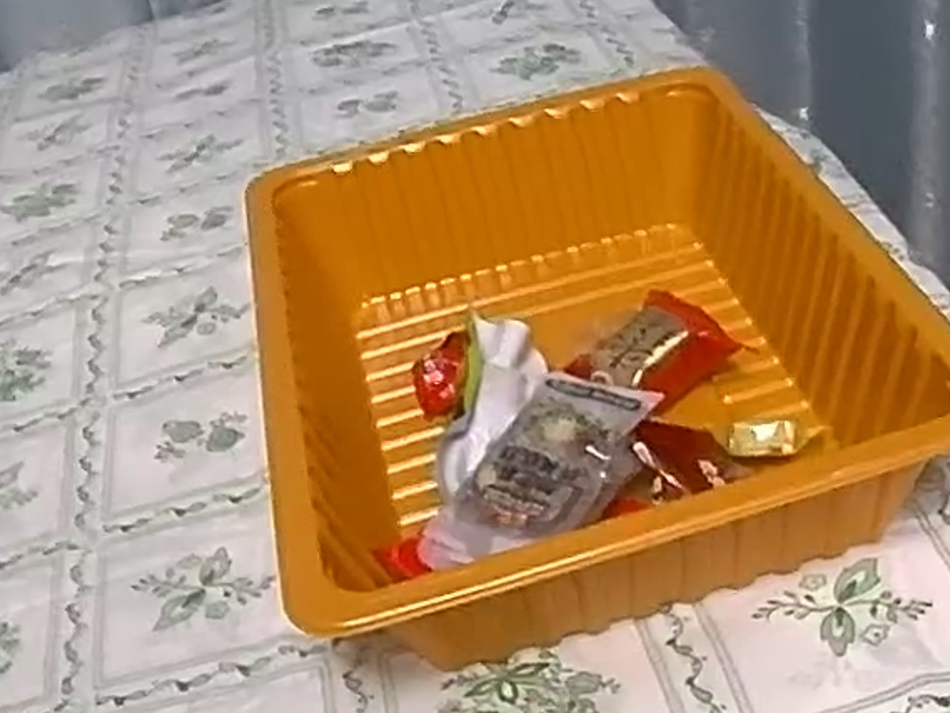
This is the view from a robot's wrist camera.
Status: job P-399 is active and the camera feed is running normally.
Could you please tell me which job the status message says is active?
The active job is P-399.

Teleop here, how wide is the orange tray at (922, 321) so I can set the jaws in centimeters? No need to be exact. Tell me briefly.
Approximately 22cm.

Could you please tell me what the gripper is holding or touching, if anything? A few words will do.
Nothing; no gripper is visible

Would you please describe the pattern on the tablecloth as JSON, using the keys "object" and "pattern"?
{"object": "tablecloth", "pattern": "green leafy plant motifs inside a grid of squares"}

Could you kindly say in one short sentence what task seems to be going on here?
It seems to involve picking or placing small wrapped items, though no action is visible at this moment.

